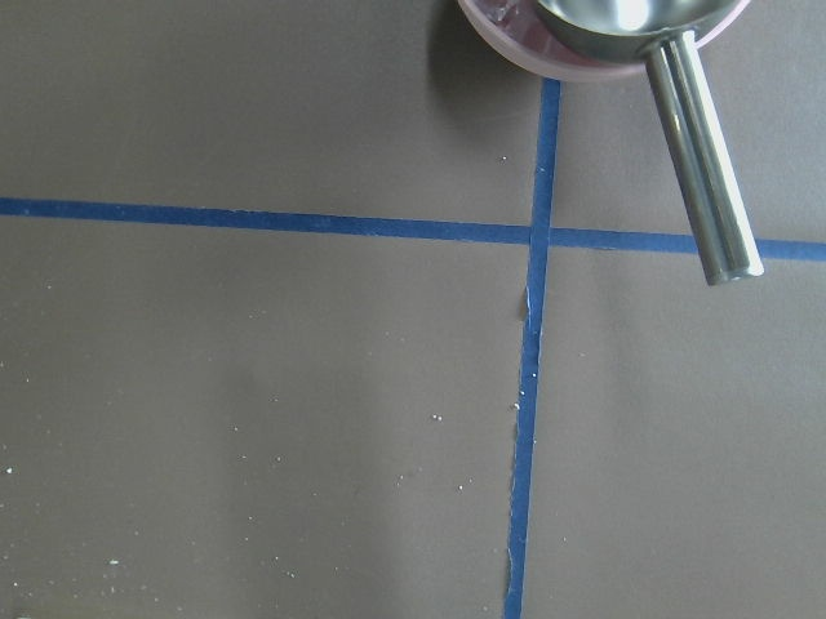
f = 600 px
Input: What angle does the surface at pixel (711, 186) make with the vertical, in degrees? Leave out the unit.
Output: 73
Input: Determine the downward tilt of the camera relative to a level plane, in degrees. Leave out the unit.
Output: 86
